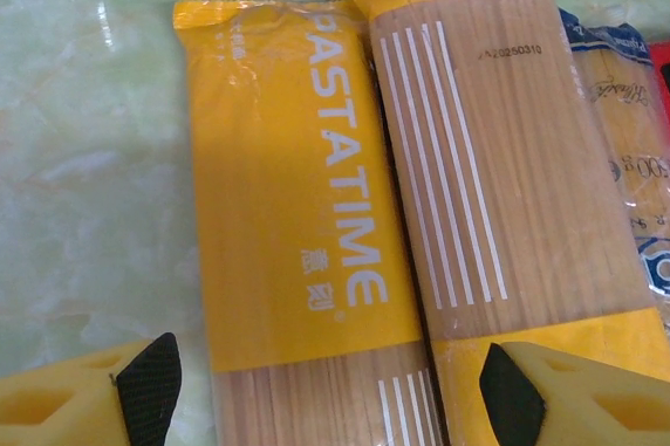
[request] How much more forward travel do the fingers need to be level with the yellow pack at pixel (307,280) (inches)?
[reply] 2 in
